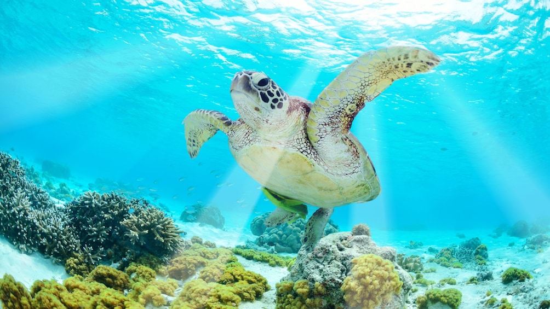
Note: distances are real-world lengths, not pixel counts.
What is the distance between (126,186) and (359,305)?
2256cm

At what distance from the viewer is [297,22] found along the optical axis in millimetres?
12289

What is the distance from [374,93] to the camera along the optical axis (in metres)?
2.96

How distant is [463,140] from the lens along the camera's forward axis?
80.2 ft

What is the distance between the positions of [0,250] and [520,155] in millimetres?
38783

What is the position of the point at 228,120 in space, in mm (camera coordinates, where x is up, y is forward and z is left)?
(521, 3977, 698)

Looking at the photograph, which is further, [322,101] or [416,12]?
[416,12]

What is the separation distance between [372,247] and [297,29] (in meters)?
11.6

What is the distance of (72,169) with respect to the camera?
64.5 m

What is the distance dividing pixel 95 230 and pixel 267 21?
11322 mm

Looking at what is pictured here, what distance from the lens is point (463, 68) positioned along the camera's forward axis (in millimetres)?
13812

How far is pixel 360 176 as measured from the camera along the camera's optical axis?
11.9 ft

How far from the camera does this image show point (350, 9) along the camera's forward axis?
11242 mm

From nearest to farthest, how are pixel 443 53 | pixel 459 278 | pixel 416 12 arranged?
pixel 459 278, pixel 416 12, pixel 443 53

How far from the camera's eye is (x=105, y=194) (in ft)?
16.9

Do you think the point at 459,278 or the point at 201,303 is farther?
the point at 459,278

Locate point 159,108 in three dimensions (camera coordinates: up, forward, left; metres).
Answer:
(4.71, 26.98, 11.86)

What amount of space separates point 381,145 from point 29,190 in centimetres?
2821

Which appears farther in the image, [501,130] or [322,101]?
[501,130]

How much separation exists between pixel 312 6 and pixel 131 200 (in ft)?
34.1

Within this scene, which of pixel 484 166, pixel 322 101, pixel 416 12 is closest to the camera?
pixel 322 101

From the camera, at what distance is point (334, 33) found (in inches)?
495

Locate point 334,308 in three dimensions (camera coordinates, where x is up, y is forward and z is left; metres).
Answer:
(-1.88, 3.20, -0.73)
